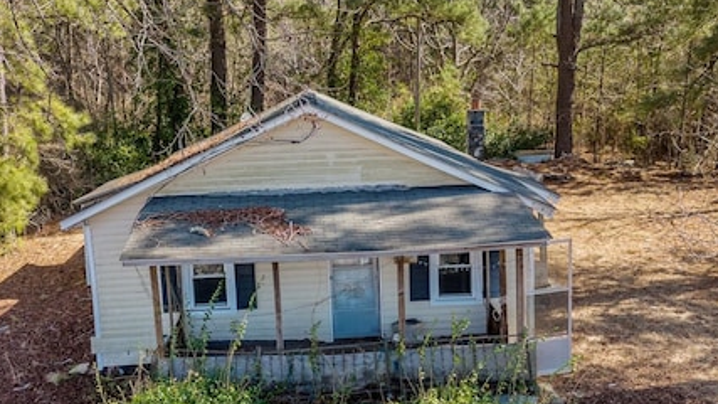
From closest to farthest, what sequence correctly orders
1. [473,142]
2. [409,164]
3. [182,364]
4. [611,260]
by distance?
[182,364], [409,164], [611,260], [473,142]

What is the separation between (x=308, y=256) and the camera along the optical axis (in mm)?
8872

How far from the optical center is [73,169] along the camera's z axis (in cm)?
2127

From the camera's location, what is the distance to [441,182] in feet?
36.5

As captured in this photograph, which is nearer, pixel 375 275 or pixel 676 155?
pixel 375 275

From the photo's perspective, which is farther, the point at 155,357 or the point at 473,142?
the point at 473,142

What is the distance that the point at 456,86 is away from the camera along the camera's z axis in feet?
94.8

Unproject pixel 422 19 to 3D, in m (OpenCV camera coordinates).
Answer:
(2.17, -6.28, 24.88)

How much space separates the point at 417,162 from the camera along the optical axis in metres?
11.0

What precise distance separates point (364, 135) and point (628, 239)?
33.2 feet

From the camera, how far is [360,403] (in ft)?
30.4

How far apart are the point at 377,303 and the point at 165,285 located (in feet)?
10.7

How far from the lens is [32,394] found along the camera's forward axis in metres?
9.91

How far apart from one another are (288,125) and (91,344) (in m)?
4.58

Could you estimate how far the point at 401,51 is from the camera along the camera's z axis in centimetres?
3285

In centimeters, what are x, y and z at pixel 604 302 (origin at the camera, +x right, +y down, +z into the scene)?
(468, 192, 1387)

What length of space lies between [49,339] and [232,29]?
6.82m

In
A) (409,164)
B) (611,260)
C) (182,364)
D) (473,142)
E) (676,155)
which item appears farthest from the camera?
(676,155)

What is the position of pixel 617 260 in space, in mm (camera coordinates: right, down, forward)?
(5884, 1335, 16574)

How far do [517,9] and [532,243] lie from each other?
1921cm

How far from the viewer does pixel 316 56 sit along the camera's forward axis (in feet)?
85.6

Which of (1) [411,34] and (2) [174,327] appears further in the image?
(1) [411,34]

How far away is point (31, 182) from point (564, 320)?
12.7 m
